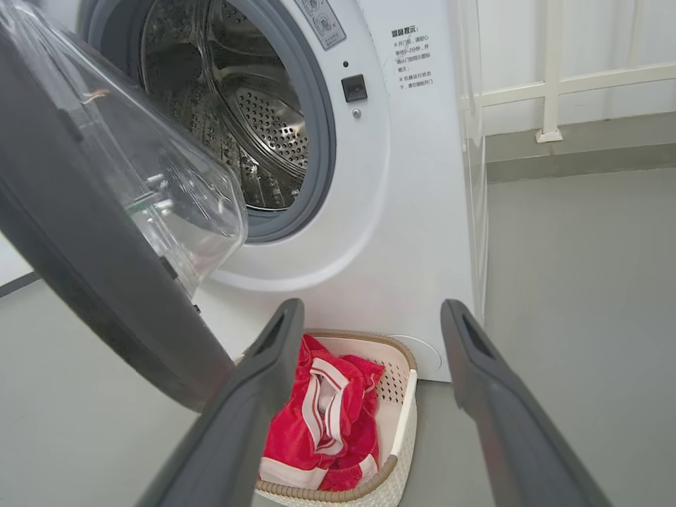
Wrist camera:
the surface at x=504, y=273 observed depth (inches): 30.6
the surface at x=531, y=317 observed depth (inches): 25.4
depth reading for the surface at x=634, y=125 (inches): 42.0
farther from lens, the surface at x=420, y=127 or the surface at x=546, y=368: surface at x=546, y=368
the surface at x=624, y=293 depth (from camera) (inches): 24.7
the surface at x=420, y=127 → the surface at x=624, y=293 length (inches): 23.4
distance from camera to the surface at x=437, y=439 (inches): 19.9
